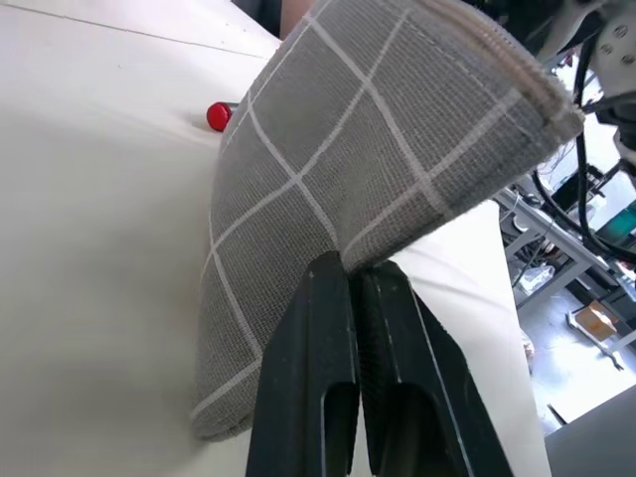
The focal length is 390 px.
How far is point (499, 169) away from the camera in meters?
0.065

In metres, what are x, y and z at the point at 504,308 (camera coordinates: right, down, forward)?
(0.145, 0.053, 0.297)

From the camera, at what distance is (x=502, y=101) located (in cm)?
6.5

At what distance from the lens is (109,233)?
0.131 meters

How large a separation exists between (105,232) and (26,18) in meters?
0.167

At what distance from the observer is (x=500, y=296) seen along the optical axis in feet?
1.014

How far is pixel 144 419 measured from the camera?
0.096m

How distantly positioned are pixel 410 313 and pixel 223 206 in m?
0.095

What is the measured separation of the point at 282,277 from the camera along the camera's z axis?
10.5 cm

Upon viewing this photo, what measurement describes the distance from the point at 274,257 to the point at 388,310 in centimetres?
5.0

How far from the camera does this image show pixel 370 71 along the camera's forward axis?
4.01 inches

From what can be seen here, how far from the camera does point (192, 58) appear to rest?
0.303 m

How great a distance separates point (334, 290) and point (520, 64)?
0.163 feet

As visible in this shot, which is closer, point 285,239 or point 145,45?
point 285,239

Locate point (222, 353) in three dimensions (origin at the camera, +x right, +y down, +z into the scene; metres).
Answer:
(-0.026, 0.032, 0.110)

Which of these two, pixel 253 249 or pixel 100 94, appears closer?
pixel 253 249

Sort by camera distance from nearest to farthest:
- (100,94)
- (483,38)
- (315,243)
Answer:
(483,38)
(315,243)
(100,94)

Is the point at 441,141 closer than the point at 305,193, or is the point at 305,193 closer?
the point at 441,141

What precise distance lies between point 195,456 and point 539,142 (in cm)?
10.2

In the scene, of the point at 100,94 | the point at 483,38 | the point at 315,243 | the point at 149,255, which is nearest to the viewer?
the point at 483,38

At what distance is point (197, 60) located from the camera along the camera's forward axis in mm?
306

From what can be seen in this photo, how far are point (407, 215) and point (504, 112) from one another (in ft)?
0.077

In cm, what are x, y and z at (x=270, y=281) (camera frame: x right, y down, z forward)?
(-1.2, 1.2, 10.8)
